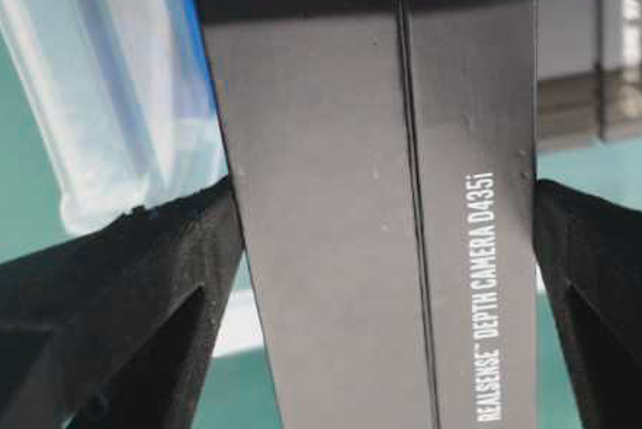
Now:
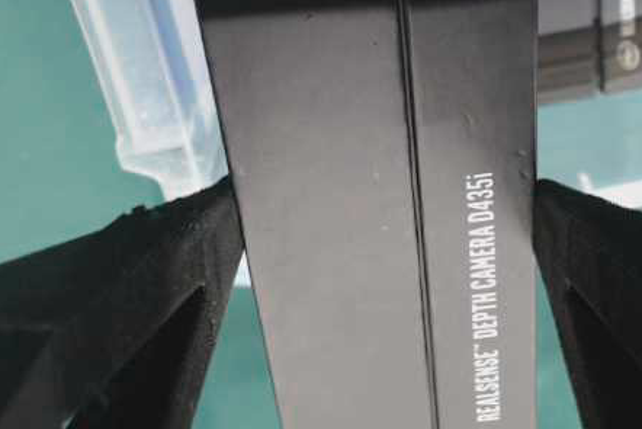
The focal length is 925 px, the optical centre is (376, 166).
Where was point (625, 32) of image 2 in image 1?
[628, 78]
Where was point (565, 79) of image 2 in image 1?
[563, 127]
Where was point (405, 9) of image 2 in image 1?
moved
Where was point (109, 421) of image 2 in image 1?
on the gripper
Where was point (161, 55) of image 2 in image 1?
[110, 109]
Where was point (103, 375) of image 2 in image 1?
on the gripper
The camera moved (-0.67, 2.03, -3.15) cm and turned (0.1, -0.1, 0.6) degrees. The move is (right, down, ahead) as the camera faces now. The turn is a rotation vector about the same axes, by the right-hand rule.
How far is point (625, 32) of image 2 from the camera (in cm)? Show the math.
In image 1: (628, 78)
Lens distortion: small
With the camera's turn undone = (628, 78) rotated by (-0.1, 0.1, -0.6) degrees = (629, 77)
Parallax in y = 77 - 32 = 45 px
Pixels from centre = 77 - 166 = -89 px
Depth = (focal length * move down - pixels from centre * move ahead) / parallax = (925 * 2.03 - (-89) * (-3.15)) / 45 = (1877.75 - 280.35) / 45 = 1597.4 / 45 = 35.5 cm
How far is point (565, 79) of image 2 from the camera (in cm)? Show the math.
In image 1: (563, 127)
Lens distortion: small
With the camera's turn undone = (563, 127) rotated by (-0.1, 0.1, -0.6) degrees = (564, 127)
Parallax in y = 127 - 79 = 48 px
Pixels from centre = 127 - 166 = -39 px
Depth = (focal length * move down - pixels from centre * move ahead) / parallax = (925 * 2.03 - (-39) * (-3.15)) / 48 = (1877.75 - 122.85) / 48 = 1754.9 / 48 = 36.6 cm
